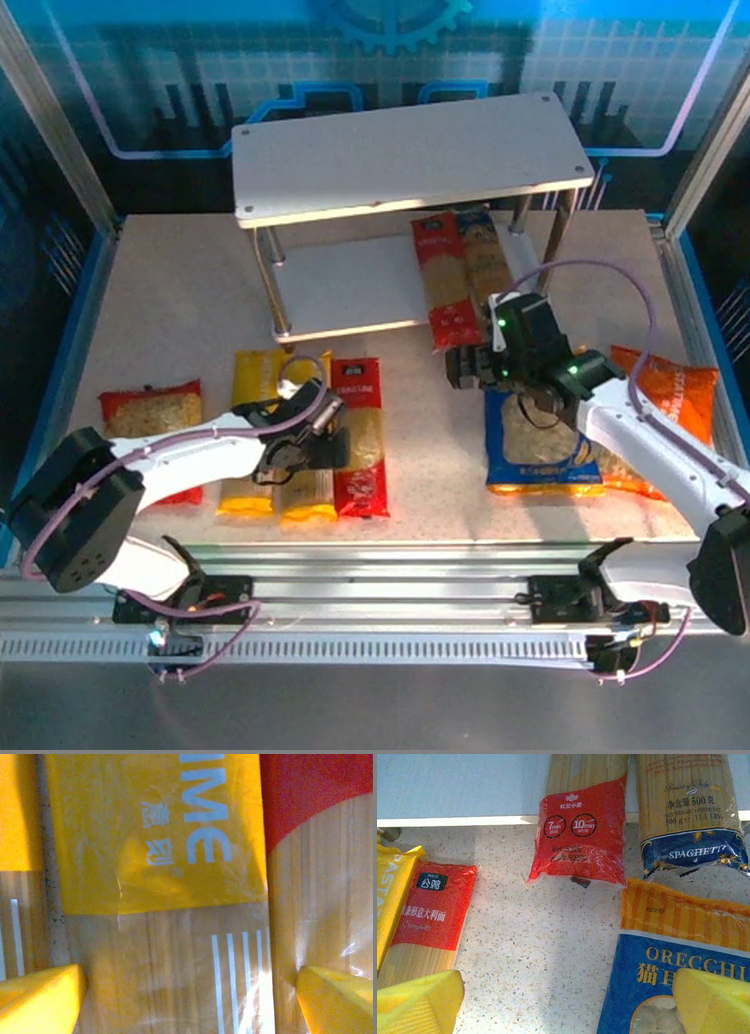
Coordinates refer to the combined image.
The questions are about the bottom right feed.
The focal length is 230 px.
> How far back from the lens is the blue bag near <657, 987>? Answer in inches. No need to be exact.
about 7 inches
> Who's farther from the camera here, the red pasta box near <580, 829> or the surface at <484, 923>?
the surface at <484, 923>
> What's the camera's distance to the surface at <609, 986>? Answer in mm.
about 221 millimeters
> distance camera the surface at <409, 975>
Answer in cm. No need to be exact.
about 24 centimeters
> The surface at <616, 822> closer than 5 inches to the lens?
no
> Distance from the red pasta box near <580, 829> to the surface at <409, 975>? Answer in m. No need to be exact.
about 0.24 meters
